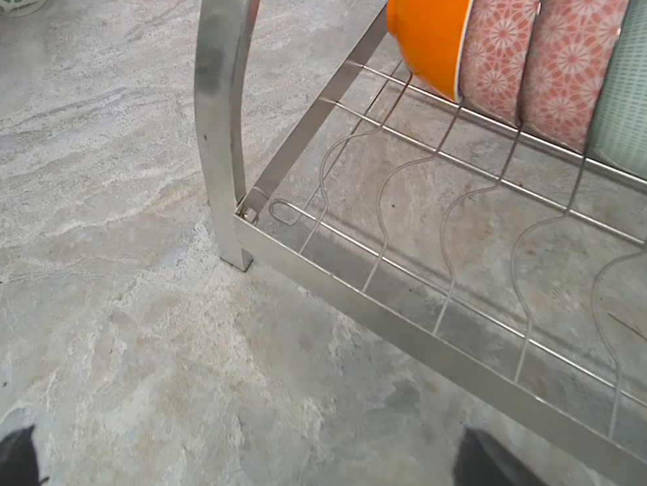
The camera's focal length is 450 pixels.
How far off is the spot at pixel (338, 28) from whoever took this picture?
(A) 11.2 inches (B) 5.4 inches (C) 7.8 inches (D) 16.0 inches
(D)
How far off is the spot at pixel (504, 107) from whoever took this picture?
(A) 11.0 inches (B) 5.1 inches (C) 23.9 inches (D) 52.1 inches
(A)
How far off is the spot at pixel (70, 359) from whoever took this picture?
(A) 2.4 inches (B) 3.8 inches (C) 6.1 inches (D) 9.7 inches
(D)
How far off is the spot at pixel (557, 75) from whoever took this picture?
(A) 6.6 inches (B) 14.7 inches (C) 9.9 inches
(C)
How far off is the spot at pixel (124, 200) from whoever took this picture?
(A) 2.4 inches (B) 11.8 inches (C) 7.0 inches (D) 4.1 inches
(B)
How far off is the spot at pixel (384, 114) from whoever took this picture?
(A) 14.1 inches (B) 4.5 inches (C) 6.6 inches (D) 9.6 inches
(A)
